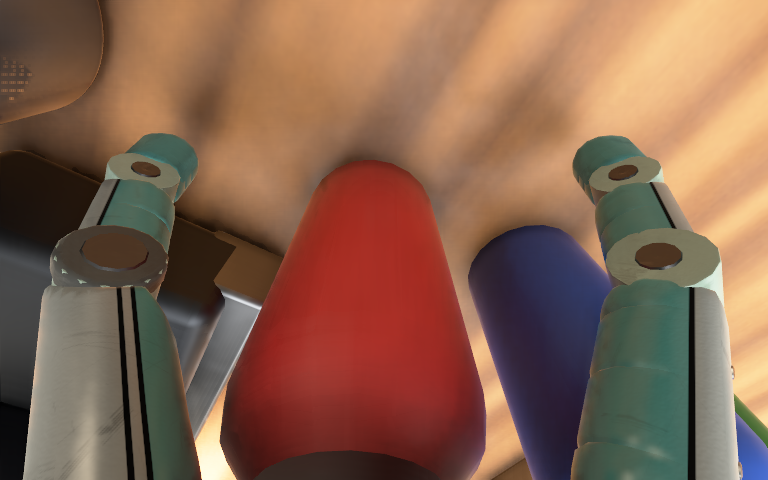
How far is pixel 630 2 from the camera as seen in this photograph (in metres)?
0.111

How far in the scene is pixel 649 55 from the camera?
4.67 inches

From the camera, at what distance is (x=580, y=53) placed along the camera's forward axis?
11.8cm

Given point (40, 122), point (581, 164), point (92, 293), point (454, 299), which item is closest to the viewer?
point (92, 293)

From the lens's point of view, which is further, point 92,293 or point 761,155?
point 761,155

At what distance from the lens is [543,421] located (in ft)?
0.308

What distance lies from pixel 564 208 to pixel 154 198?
0.152 metres

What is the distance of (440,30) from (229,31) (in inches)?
2.83

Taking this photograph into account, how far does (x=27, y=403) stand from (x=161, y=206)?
134 millimetres

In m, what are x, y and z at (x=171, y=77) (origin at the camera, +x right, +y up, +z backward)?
(-0.077, 0.059, -0.122)

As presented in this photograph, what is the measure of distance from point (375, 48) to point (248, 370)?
0.109m

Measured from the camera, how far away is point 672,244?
0.066 metres

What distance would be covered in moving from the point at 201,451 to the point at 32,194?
0.736ft

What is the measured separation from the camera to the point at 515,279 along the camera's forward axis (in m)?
0.131

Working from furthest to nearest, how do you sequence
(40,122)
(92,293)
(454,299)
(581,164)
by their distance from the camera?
(40,122) → (581,164) → (454,299) → (92,293)

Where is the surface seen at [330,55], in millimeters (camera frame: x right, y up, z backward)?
(-19, 65, -119)

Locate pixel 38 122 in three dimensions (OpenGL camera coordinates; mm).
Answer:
(-134, 45, -131)

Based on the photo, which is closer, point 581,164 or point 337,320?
point 337,320

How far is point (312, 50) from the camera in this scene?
0.387 ft

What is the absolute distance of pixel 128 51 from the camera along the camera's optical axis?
0.387 feet

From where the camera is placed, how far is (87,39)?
10.7 centimetres

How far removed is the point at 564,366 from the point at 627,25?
4.50 inches

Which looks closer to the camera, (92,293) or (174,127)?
(92,293)
